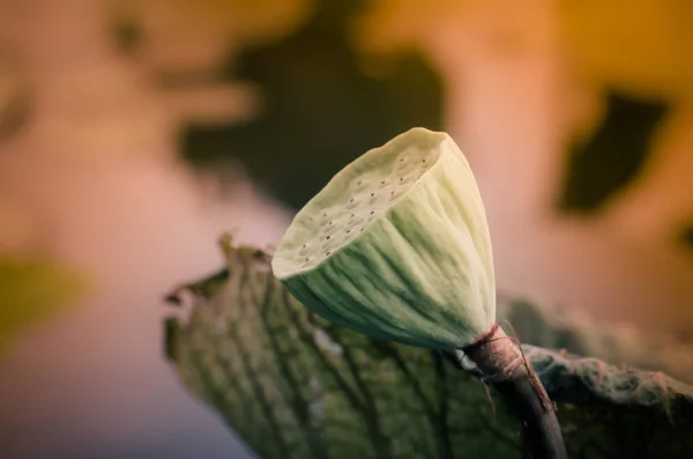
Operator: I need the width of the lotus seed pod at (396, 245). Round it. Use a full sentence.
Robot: For the lotus seed pod at (396, 245), the width is 8 cm.
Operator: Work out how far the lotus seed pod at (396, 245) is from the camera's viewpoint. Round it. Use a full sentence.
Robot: Seen from the camera, the lotus seed pod at (396, 245) lies at a depth of 45 cm.
